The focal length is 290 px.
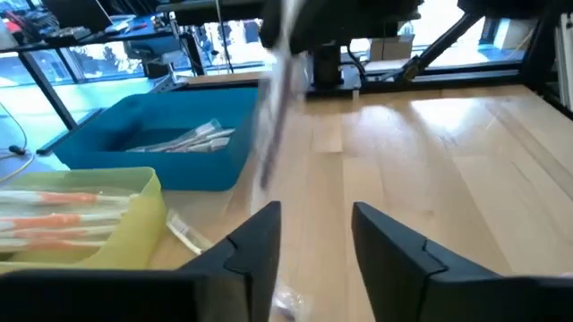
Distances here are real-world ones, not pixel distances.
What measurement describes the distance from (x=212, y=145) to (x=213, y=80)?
1.036ft

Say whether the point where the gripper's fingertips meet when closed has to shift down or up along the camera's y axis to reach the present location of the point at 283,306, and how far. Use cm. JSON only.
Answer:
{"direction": "down", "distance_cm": 10.3}

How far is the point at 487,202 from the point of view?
1.024 ft

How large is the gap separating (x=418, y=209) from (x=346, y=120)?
219 millimetres

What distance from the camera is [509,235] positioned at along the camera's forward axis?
27.7 cm

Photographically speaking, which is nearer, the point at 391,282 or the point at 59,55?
the point at 391,282

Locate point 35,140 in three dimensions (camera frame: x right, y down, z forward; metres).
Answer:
(-2.185, -0.200, 2.468)

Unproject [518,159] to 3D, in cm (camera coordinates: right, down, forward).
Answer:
(28.9, -0.6, 36.1)

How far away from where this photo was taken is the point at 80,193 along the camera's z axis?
1.073 feet

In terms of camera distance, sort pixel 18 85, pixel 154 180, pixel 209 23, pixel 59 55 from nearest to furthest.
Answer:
1. pixel 154 180
2. pixel 209 23
3. pixel 59 55
4. pixel 18 85

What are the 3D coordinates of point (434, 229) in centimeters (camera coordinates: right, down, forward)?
(14.8, 6.6, 29.3)

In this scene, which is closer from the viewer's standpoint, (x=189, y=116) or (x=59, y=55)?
(x=189, y=116)

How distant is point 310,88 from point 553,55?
0.402 m

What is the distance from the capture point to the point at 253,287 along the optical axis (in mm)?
62

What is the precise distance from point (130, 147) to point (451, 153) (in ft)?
1.672

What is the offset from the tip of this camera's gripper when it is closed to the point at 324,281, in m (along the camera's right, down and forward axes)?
(0.022, 0.087, 0.153)

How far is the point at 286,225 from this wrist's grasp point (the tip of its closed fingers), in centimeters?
21.7

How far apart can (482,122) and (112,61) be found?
12.567ft

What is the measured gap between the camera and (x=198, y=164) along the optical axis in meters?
0.352

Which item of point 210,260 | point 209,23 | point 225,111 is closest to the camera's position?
point 210,260

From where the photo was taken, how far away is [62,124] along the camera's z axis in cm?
267.4

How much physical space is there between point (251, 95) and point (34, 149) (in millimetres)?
2730

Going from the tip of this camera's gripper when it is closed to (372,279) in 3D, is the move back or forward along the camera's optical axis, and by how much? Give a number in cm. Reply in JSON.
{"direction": "back", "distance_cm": 2.4}

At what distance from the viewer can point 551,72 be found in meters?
0.479

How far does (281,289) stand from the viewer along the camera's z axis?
10.31 inches

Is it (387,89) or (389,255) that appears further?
(387,89)

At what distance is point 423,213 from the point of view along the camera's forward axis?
1.022 ft
